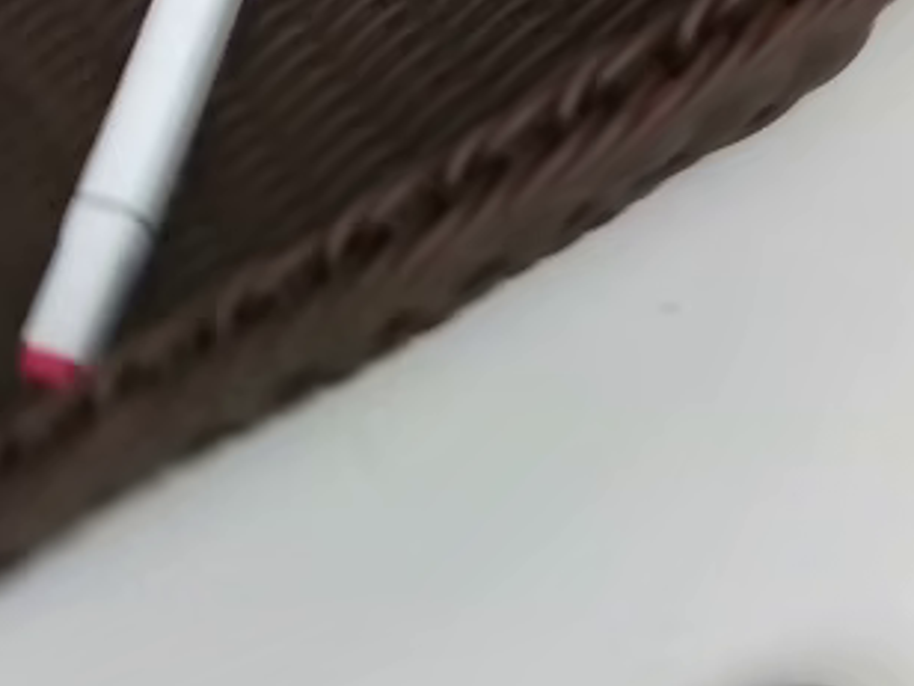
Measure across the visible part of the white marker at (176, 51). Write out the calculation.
Real size: about 1.7 cm
Endpoints: (139, 36), (216, 67)
Apparent size = sqrt((216 - 139)^2 + (67 - 36)^2) = 83 px
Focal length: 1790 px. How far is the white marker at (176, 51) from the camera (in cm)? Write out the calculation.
Depth = focal length * real size / apparent size = 1790 * 1.7 / 83 = 36.7 cm
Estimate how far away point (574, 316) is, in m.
0.355
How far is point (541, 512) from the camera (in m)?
0.346
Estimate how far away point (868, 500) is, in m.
0.337
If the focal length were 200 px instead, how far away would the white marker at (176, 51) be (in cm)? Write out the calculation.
Depth = focal length * real size / apparent size = 200 * 1.7 / 83 = 4.1 cm
